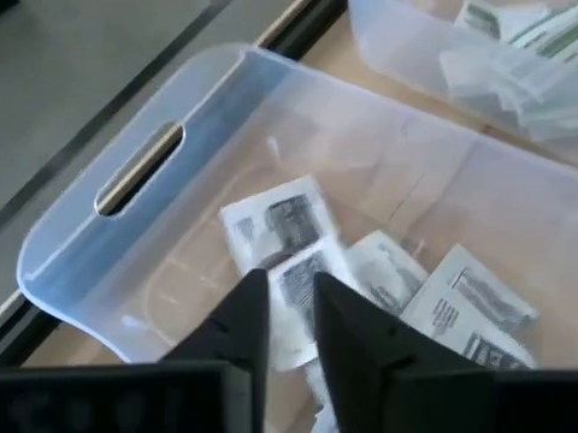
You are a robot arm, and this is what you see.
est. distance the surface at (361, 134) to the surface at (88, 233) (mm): 164
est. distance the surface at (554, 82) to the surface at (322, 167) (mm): 127
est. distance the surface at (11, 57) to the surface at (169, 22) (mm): 795
